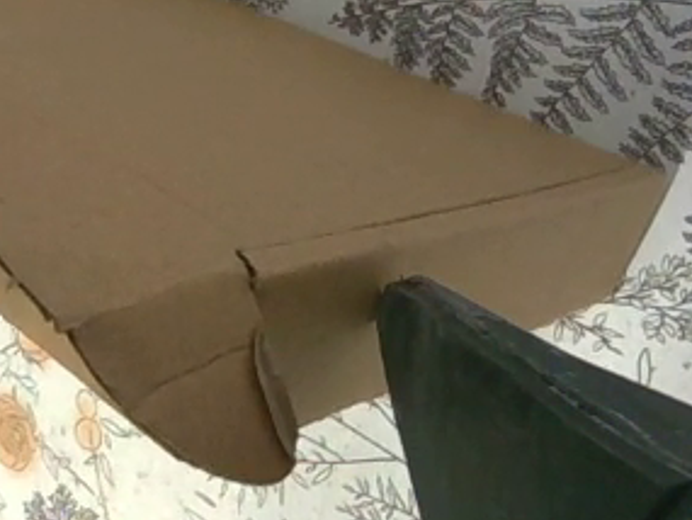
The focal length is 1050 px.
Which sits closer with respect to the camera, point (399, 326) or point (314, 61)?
point (399, 326)

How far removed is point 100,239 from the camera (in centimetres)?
13.6

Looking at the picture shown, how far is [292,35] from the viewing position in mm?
270

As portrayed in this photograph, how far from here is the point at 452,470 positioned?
0.13 m

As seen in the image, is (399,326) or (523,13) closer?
(399,326)

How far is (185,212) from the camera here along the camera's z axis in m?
0.15

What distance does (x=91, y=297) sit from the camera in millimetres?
122

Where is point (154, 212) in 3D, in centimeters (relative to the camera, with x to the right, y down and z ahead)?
(-2.7, -0.7, 14.7)

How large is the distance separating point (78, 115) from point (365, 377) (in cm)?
6.4

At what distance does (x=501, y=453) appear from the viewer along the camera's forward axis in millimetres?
115

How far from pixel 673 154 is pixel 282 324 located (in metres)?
0.12

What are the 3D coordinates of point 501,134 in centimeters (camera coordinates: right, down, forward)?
(3.1, -2.7, 23.2)

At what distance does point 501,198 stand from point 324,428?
4.77 inches

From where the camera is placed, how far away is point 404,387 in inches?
5.83

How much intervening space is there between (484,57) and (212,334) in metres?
0.14

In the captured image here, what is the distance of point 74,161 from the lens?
6.15 inches

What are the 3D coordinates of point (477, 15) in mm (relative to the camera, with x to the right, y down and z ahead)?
(30, -58, 257)

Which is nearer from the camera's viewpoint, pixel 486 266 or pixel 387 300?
pixel 387 300

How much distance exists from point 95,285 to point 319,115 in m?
0.10

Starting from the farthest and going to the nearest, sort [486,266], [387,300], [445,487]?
[486,266], [387,300], [445,487]

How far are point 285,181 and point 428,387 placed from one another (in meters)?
0.05

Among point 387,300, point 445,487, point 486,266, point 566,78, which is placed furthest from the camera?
point 566,78

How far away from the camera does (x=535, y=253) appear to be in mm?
200
